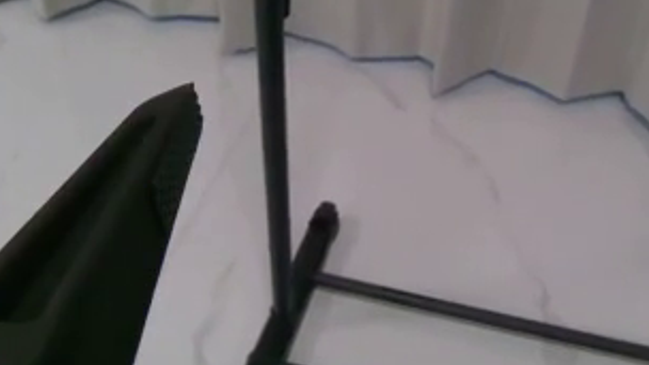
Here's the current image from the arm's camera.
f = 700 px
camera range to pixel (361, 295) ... 960 mm
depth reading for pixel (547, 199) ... 1099 mm
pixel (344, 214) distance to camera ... 1073 mm
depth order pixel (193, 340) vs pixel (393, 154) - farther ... pixel (393, 154)
